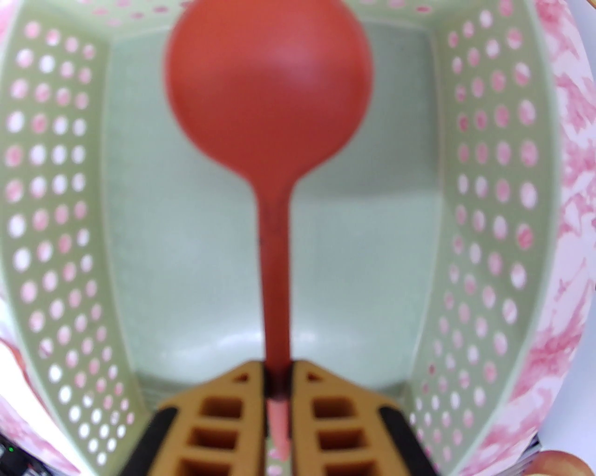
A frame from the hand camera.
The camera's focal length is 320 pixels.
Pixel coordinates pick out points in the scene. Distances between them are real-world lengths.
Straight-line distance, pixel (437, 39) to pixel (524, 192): 0.10 m.
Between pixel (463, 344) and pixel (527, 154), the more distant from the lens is pixel (463, 344).
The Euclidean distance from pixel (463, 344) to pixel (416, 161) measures 0.10 m.
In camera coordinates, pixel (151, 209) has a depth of 0.16 m.
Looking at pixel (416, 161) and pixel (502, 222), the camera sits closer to pixel (502, 222).
